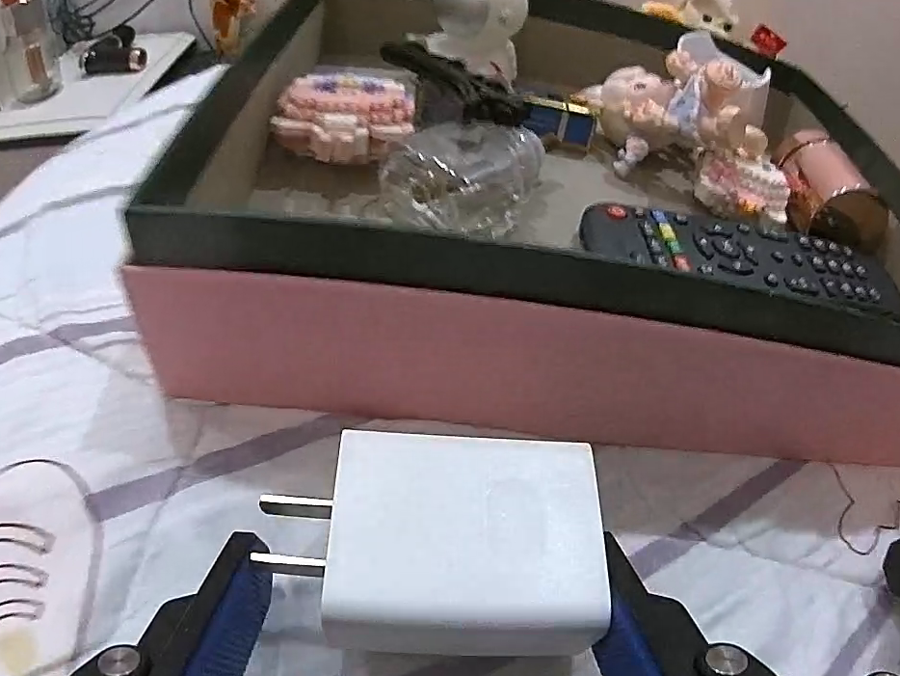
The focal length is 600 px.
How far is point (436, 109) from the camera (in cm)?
22.5
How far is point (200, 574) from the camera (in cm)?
12.1
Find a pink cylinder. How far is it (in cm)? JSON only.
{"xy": [832, 185], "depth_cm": 20.0}
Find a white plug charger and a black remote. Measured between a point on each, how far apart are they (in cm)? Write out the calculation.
White plug charger: at (465, 542), depth ≈ 10.0 cm
Black remote: at (740, 257), depth ≈ 19.0 cm
Difference in the image plane ≈ 13.2 cm
Depth difference = 19.0 − 10.0 = 9.0 cm
Straight-line distance = √(difference in the image plane² + depth difference²) = √(13.2² + 9.0²) = 16.0 cm
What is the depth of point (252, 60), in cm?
17.3
